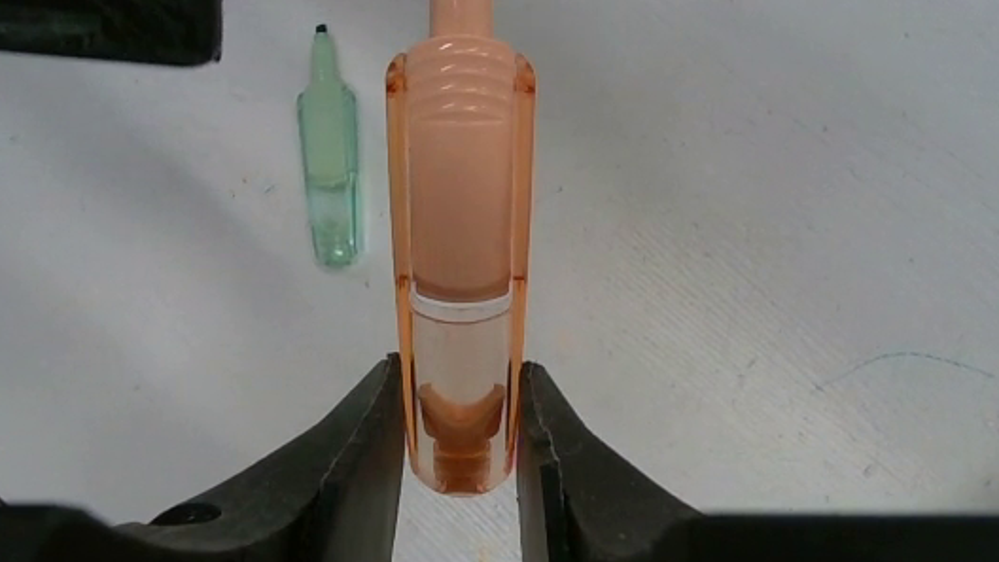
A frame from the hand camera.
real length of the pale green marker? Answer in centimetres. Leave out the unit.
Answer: 11.8
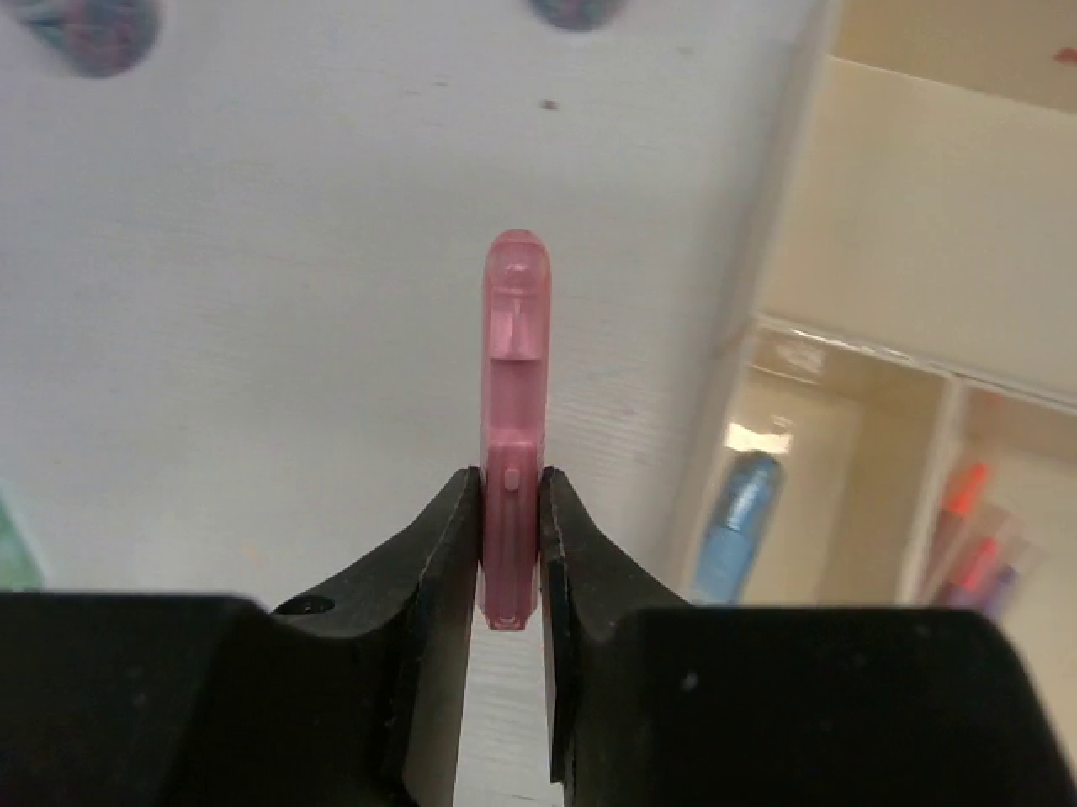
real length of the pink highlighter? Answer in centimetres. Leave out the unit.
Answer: 8.0
